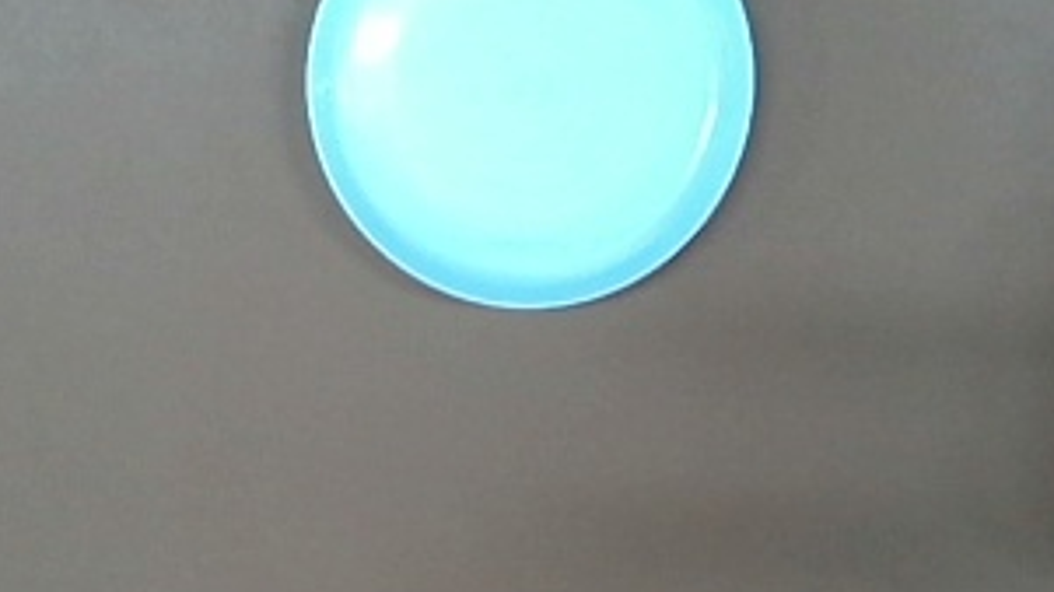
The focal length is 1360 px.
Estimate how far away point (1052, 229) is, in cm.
59.3
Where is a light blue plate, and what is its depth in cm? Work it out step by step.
Location: (534, 54)
Edges: (309, 80), (751, 80)
Span in the image = 751 - 309 = 442 px
Actual span ≈ 18.5 cm
Distance = focal length * actual span / span in the image = 1360 * 18.5 / 442 = 56.9 cm
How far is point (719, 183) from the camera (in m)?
0.577
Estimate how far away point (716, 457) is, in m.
0.613
